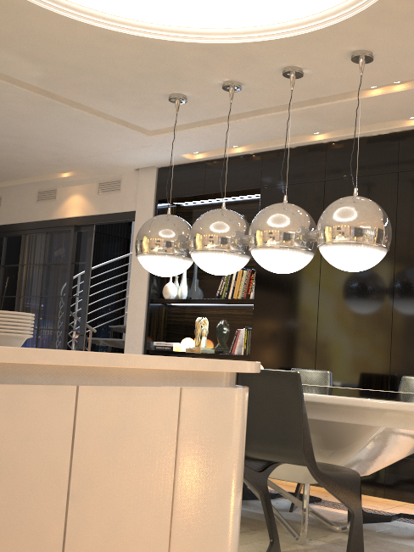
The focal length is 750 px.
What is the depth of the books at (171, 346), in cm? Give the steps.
Edges: (152, 345), (185, 348)
True size ≈ 29.5 cm
Size in the image = √((185 - 152)² + (348 - 345)²) = 33 px
Depth = focal length · true size / size in the image = 750 · 29.5 / 33 = 670.5 cm
